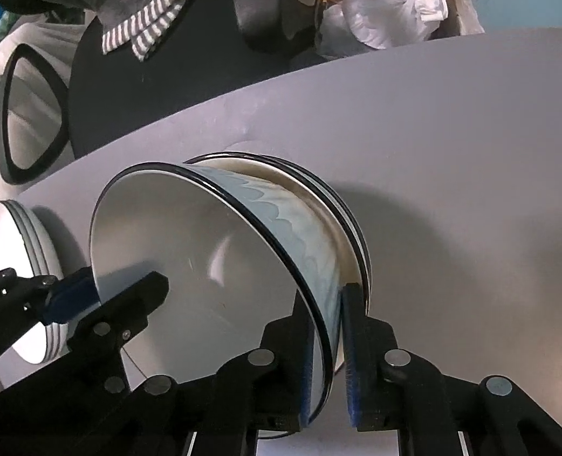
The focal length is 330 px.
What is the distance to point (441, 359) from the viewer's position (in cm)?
18.3

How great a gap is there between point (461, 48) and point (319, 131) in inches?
4.04

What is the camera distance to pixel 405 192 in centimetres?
17.8

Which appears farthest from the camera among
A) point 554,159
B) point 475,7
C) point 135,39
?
point 135,39

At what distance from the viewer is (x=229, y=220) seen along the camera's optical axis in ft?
0.50

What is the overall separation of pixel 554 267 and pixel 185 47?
543mm

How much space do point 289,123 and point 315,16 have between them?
56.6cm

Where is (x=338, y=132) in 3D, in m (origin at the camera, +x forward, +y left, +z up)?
(0.186, -0.033, 0.055)

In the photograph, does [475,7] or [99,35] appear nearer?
[475,7]

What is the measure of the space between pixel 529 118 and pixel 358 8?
47.4 centimetres

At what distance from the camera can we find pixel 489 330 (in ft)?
0.56

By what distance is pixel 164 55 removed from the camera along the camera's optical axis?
1.552 feet

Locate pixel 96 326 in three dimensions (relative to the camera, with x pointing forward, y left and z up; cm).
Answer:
(11.1, 7.3, -3.8)

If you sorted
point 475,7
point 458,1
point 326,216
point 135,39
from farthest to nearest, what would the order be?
point 135,39 → point 458,1 → point 475,7 → point 326,216

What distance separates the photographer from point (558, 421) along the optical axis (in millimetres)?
157

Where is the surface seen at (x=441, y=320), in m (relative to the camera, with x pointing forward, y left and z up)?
(0.181, -0.097, -0.058)

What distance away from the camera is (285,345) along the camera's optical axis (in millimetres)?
89

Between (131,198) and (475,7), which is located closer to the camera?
(131,198)

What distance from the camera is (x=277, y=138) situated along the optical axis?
0.652 feet

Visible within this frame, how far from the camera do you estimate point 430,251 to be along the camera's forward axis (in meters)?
0.18

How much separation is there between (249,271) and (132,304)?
0.06 metres

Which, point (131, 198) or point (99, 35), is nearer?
point (131, 198)

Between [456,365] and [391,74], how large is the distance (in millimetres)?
188
